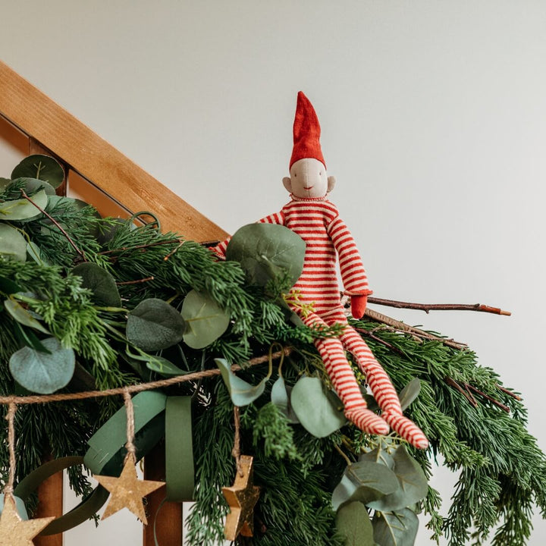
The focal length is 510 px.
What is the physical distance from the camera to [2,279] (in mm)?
432

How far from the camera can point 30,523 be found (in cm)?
47

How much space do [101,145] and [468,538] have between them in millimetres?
709

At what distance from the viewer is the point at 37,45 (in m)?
1.14

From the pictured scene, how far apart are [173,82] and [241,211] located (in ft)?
1.07

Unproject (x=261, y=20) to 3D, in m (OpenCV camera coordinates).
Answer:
(-0.03, -0.56, 1.15)

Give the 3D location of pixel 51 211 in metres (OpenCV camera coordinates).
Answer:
(-0.24, -0.07, 0.55)

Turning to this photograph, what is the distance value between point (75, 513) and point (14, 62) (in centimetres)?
100

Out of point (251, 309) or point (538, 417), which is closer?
point (251, 309)

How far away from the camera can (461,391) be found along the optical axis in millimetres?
638

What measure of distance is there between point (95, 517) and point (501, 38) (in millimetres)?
1207

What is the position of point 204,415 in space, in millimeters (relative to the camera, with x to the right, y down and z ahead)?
(-73, 152, 549)

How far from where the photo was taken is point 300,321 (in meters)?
0.50

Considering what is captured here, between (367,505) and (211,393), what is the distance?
20cm

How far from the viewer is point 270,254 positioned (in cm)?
50

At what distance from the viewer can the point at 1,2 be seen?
1143mm

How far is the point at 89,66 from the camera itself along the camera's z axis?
3.75ft

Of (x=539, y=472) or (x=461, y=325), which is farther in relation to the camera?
(x=461, y=325)

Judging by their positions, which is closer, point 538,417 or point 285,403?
point 285,403

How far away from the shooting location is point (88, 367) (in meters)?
0.54

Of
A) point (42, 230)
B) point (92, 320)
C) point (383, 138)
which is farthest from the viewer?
point (383, 138)

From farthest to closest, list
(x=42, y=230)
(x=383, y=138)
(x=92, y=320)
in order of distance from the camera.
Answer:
(x=383, y=138), (x=42, y=230), (x=92, y=320)

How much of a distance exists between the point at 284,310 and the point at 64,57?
946mm
